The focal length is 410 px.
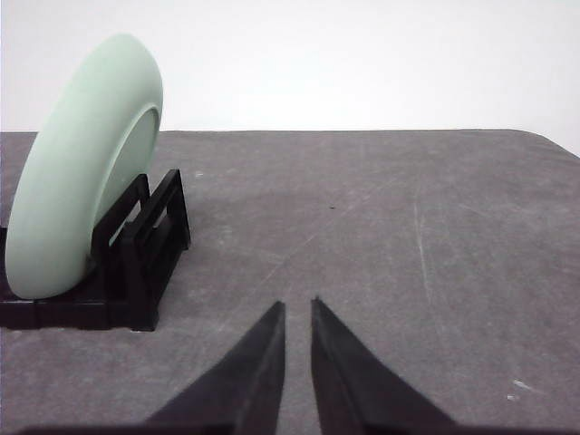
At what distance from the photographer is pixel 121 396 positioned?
25.1 cm

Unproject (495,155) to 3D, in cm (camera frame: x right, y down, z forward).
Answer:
(29.2, -9.1, 61.1)

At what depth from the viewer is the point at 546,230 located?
0.42 metres

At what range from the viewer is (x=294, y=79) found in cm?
67.3

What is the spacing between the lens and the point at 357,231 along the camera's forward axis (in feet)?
1.38

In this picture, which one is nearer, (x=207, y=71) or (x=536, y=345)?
(x=536, y=345)

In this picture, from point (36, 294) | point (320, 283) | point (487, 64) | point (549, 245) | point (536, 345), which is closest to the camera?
point (36, 294)

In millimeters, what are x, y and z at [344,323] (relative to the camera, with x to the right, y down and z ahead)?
(35, 80, 306)

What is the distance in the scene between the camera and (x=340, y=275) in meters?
0.36

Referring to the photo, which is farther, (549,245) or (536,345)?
(549,245)

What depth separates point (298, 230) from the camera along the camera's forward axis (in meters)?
0.42

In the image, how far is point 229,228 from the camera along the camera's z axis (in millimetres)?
425

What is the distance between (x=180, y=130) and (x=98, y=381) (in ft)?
1.72

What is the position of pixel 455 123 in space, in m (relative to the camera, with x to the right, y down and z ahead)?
(0.271, -0.160, 0.709)

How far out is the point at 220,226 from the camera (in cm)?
42.9

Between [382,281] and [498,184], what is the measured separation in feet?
0.88

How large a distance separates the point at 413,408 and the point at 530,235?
0.40m

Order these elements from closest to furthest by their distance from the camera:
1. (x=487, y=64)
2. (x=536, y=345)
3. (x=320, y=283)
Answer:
(x=536, y=345) < (x=320, y=283) < (x=487, y=64)

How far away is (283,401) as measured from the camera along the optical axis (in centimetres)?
24.8

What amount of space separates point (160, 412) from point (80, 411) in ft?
0.71

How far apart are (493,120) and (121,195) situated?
0.64m

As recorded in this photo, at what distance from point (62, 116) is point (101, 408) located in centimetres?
16.8

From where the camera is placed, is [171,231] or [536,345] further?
[171,231]
